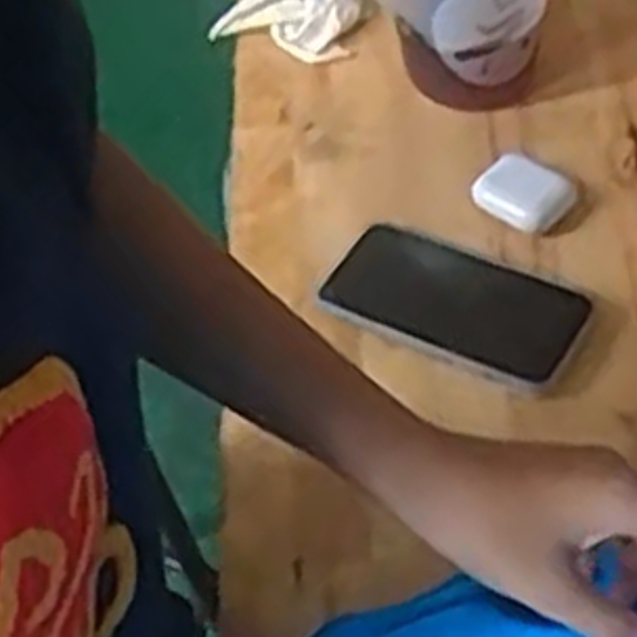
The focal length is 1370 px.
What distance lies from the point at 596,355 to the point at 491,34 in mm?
210

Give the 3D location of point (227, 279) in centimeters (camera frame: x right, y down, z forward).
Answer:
(-3.5, -1.5, 53.0)

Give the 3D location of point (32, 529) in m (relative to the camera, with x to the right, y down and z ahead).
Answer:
(-0.067, 0.049, 0.321)

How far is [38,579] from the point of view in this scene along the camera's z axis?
0.331 meters

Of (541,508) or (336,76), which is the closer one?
(541,508)

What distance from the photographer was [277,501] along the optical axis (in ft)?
2.256

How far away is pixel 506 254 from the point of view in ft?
2.557

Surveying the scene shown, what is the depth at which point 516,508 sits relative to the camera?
52.8 centimetres

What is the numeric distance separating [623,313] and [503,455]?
0.225 metres

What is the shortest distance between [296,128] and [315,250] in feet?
0.291

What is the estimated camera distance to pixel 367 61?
0.907m

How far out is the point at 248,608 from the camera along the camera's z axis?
0.648 meters

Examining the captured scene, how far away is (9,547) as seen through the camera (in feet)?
1.037

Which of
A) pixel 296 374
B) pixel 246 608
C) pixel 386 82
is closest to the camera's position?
pixel 296 374

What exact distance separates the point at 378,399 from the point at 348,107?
1.249ft

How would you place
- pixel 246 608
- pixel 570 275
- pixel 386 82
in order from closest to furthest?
pixel 246 608 → pixel 570 275 → pixel 386 82

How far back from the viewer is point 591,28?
90.0cm

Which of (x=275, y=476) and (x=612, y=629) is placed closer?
(x=612, y=629)

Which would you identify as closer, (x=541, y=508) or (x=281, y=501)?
(x=541, y=508)

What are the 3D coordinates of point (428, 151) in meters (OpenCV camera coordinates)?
(0.067, -0.101, 0.828)

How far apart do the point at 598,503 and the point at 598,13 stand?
18.80 inches

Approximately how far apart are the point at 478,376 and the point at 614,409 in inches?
2.83

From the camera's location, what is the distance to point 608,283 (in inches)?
29.60
